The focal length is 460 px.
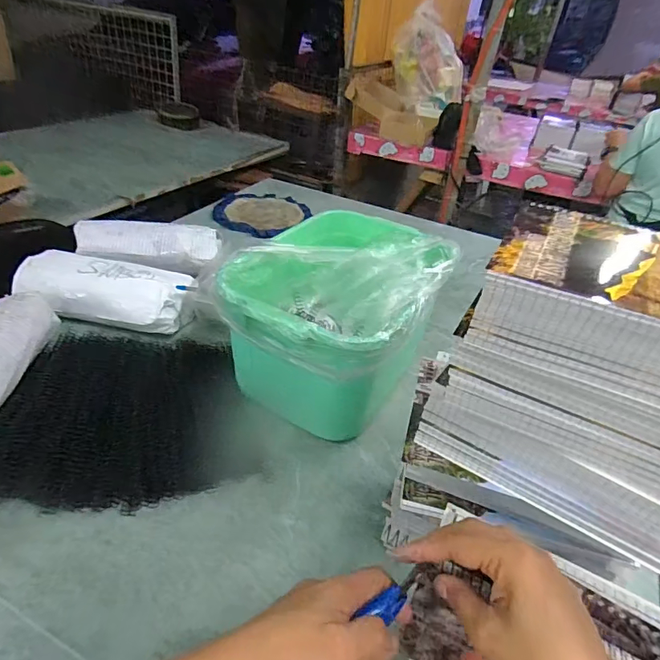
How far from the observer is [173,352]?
65.8 centimetres

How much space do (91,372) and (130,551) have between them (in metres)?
0.24

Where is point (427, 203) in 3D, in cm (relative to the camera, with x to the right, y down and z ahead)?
(49.8, -64.7, 229.9)

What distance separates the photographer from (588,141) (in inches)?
83.20

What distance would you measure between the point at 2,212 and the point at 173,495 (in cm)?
124.1

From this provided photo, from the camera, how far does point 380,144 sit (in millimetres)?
2221

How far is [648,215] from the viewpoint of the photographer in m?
1.63

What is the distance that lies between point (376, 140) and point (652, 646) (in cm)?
225.0

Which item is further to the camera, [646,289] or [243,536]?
[243,536]

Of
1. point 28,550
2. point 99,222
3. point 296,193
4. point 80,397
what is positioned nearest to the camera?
point 28,550

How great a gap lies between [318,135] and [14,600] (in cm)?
269.6

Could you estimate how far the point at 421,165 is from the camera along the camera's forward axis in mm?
2185

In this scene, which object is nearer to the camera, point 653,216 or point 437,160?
point 653,216

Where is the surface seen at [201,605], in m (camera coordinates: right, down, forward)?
(-0.124, 0.264, 0.448)

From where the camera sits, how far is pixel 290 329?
0.49 metres

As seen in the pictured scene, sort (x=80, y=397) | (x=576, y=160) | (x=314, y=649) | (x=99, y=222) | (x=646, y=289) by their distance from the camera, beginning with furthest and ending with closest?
1. (x=576, y=160)
2. (x=99, y=222)
3. (x=80, y=397)
4. (x=646, y=289)
5. (x=314, y=649)

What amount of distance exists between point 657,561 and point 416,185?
213.6 centimetres

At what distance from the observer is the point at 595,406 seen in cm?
30.6

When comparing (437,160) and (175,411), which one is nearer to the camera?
(175,411)

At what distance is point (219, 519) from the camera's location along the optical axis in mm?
508

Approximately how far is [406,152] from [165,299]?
1779 mm

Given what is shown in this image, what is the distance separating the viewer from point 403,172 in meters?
2.25

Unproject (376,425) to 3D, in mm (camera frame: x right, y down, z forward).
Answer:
(67, 136, 654)
